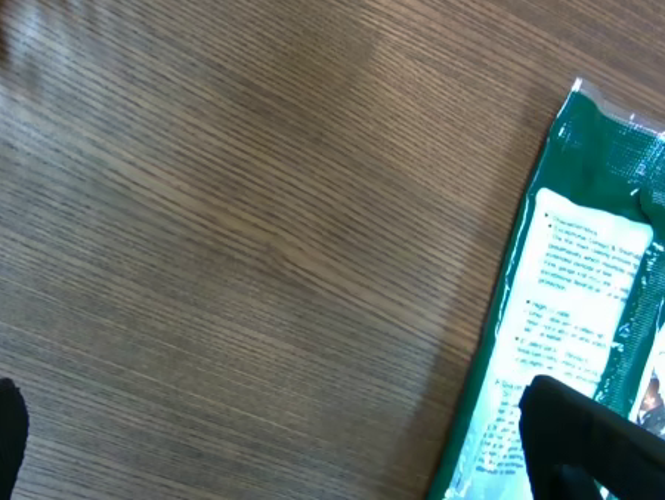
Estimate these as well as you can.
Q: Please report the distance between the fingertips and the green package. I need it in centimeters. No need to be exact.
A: Approximately 18 centimetres.
